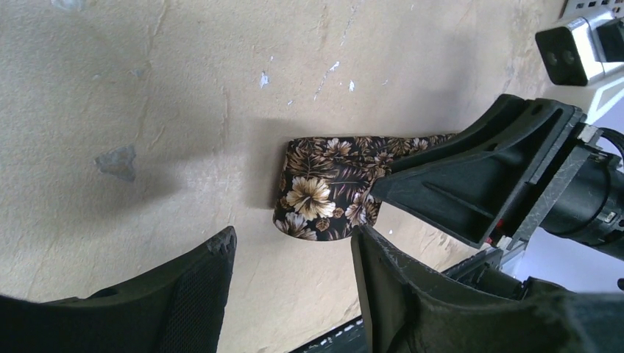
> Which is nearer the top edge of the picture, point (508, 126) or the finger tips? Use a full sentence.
Point (508, 126) is closer to the top edge than the finger tips.
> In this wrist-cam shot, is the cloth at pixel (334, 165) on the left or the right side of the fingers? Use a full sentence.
To center on the cloth at pixel (334, 165), the arm must translate right.
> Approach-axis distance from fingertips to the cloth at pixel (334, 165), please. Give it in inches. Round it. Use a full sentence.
The forward distance from the fingertips along the tool axis to the cloth at pixel (334, 165) is 2 inches.
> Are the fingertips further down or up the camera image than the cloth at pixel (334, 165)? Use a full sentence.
The fingertips are further down in the camera image.
